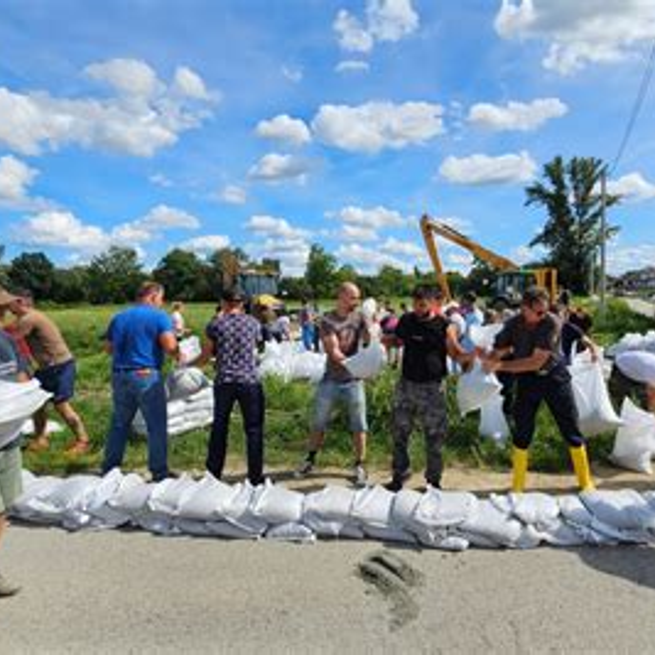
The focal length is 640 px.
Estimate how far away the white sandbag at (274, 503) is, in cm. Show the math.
Opposite edges: (250, 503), (303, 503)
Real size ≈ 32.5 cm
Size in pixels = 303 - 250 = 53 px
Distance = focal length × real size / size in pixels = 640 × 32.5 / 53 = 392.5 cm
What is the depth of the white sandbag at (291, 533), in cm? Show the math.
Opposite edges: (267, 531), (316, 536)
Real size ≈ 30.3 cm
Size in pixels = √((316 - 267)² + (536 - 531)²) = 49 px
Distance = focal length × real size / size in pixels = 640 × 30.3 / 49 = 395.8 cm
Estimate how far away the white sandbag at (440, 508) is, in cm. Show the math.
Opposite edges: (416, 504), (472, 510)
Real size ≈ 32.9 cm
Size in pixels = √((472 - 416)² + (510 - 504)²) = 56 px
Distance = focal length × real size / size in pixels = 640 × 32.9 / 56 = 376.0 cm
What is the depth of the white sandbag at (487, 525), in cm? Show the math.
Opposite edges: (469, 511), (521, 536)
Real size ≈ 33.4 cm
Size in pixels = √((521 - 469)² + (536 - 511)²) = 58 px
Distance = focal length × real size / size in pixels = 640 × 33.4 / 58 = 368.6 cm
